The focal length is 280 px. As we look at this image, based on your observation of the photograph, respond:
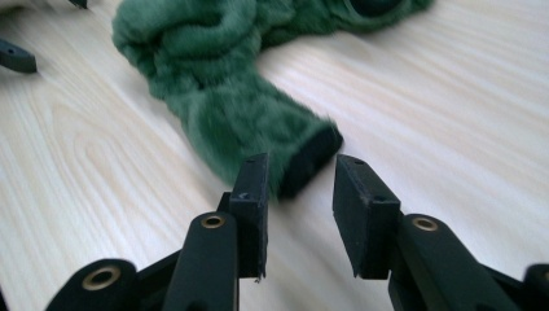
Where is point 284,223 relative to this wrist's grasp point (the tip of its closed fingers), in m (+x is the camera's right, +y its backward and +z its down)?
(-0.004, -0.028, 0.027)

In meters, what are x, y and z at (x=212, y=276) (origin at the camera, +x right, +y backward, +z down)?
(-0.011, -0.052, 0.023)

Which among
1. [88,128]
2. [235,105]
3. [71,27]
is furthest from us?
[71,27]

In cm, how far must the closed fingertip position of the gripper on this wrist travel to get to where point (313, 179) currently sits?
4.0

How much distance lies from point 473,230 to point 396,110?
0.239 feet

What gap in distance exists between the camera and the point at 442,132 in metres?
0.153

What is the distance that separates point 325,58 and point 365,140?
6.8 cm

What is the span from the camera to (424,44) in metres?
0.186

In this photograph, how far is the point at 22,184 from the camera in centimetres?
17.1

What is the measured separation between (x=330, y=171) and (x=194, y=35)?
11.3 centimetres

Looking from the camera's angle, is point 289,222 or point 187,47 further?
point 187,47

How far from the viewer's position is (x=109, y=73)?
210 millimetres

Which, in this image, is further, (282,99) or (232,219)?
(282,99)

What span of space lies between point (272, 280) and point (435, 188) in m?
0.091

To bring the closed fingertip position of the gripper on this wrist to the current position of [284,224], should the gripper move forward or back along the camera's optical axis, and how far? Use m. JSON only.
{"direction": "forward", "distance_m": 0.028}

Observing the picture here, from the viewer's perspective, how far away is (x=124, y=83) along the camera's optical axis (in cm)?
20.2

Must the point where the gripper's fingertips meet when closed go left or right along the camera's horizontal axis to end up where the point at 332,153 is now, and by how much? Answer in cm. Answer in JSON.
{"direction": "right", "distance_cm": 2.2}

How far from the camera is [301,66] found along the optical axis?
189 mm

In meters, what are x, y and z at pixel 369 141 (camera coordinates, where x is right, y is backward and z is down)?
(0.053, -0.156, -0.007)

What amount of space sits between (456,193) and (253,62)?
0.449ft

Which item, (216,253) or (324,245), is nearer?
(216,253)

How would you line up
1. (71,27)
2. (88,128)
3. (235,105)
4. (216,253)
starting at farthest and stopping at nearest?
(71,27) > (88,128) > (235,105) > (216,253)

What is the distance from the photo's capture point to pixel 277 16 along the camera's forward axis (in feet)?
0.609

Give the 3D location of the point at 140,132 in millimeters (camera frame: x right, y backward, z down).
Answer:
(-85, -178, -14)

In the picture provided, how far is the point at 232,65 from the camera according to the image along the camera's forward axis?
17.3cm

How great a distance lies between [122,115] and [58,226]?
7.5 centimetres

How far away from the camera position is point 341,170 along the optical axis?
9.2 cm
